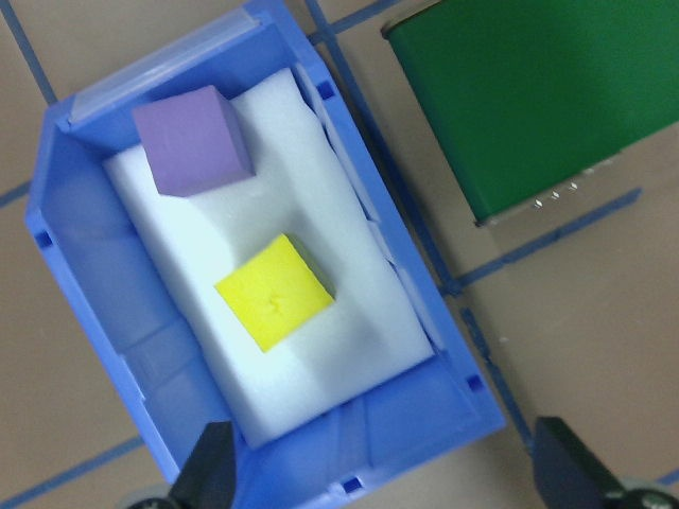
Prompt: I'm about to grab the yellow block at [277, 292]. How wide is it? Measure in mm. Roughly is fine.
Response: That'd be about 63 mm.

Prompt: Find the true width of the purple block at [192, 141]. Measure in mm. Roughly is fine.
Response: Maybe 70 mm.

